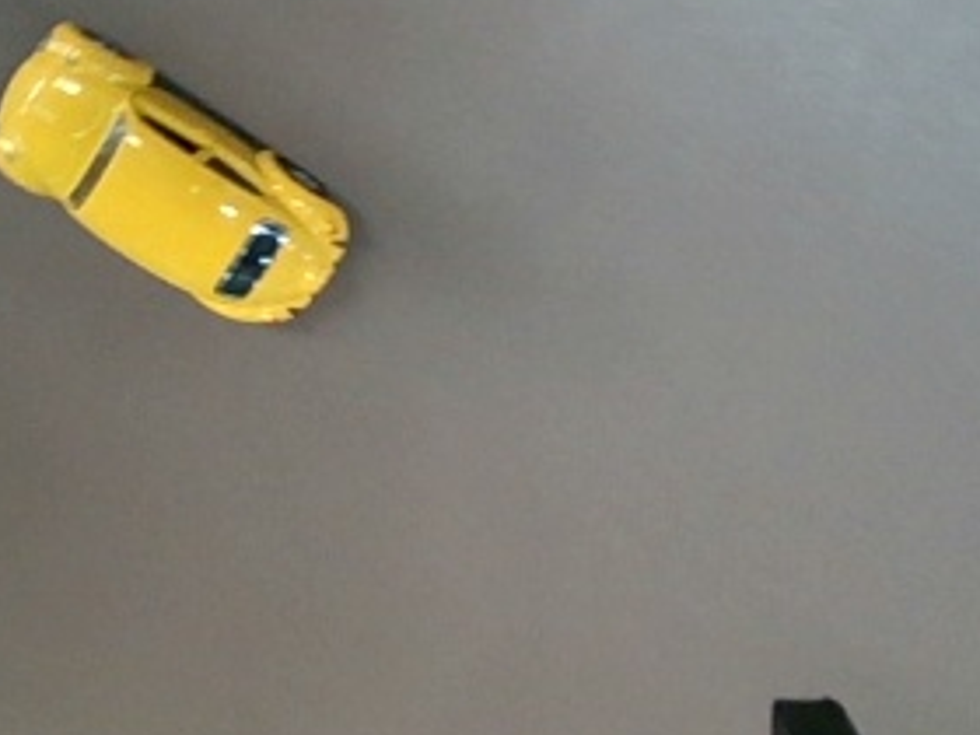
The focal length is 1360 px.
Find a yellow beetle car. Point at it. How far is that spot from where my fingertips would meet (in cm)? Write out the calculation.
Where the fingertips would meet: at (377, 722), depth: about 16.4 cm
Yellow beetle car: at (96, 134), depth: about 36.0 cm
Forward = object depth - fingertip depth = 36.0 - 16.4 = 19.6 cm
Right of the fingertips: about -8.8 cm
Down from the fingertips: about -8.5 cm
Total distance = sqrt(forward^2 + right^2 + down^2) = sqrt(19.6^2 + (-8.8)^2 + (-8.5)^2) = 23.1 cm
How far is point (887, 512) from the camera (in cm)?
41.2
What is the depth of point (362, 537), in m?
0.423
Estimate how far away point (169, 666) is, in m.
0.436
